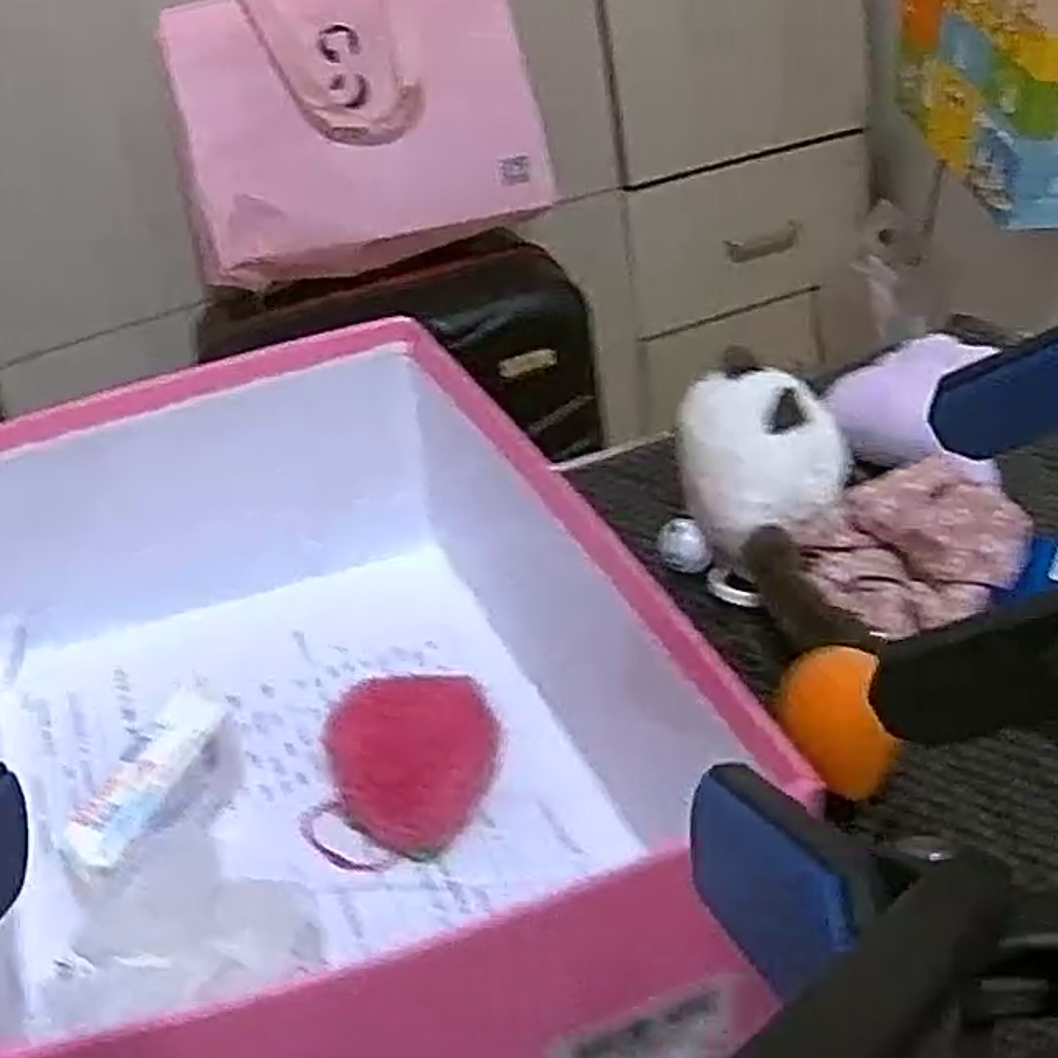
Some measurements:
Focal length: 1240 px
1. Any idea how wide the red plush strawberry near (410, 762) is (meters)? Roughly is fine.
0.06
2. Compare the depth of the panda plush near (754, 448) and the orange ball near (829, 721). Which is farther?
panda plush
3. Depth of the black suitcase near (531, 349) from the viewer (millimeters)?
1087
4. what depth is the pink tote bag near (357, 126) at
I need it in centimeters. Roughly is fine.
106
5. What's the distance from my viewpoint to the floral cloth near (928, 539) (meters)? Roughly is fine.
0.42
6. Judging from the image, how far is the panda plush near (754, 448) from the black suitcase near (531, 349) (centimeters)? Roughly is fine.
64
